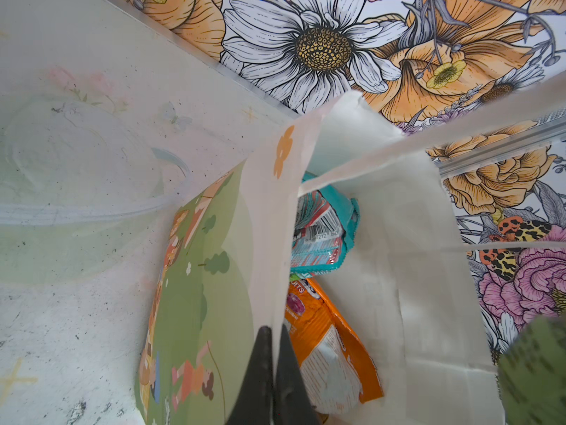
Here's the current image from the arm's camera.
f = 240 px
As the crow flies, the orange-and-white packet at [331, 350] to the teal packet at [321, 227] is 8.6 centimetres.
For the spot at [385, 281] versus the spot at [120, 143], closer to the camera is the spot at [385, 281].
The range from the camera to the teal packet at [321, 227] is 16.6 centimetres.
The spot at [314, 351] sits 17.4 centimetres from the camera.
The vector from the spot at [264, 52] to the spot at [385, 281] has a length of 41.7 centimetres.
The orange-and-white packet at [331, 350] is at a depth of 18.0 centimetres.
